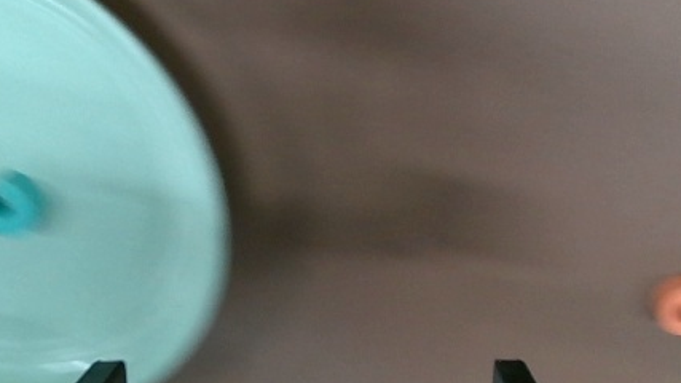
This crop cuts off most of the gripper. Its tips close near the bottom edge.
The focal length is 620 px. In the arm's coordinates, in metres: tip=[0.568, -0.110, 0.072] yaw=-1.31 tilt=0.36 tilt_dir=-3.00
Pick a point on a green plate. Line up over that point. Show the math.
Green plate: at (32, 221)
Spot straight below the gripper: (331, 213)
Error right in the picture ≈ -0.114 m
Error up in the picture ≈ 0.001 m
Picture right, in the arm's axes = (cos(yaw), sin(yaw)) = (cos(-1.31), sin(-1.31)) = (0.258, -0.966)
Picture up, in the arm's axes = (-sin(yaw), cos(yaw)) = (0.966, 0.258)
Move = error right * picture right + error up * picture up = -0.114 * (0.258, -0.966) + 0.001 * (0.966, 0.258) = (-0.028, 0.110) m
New position = tip + move = (0.568, -0.110) + (-0.028, 0.110) = (0.540, 0.000) m
Distance to move = sqrt((-0.028)^2 + 0.110^2) = 0.114 m
Lined up before moving (within 0.02 m)? 0.114 >= 0.02, so no
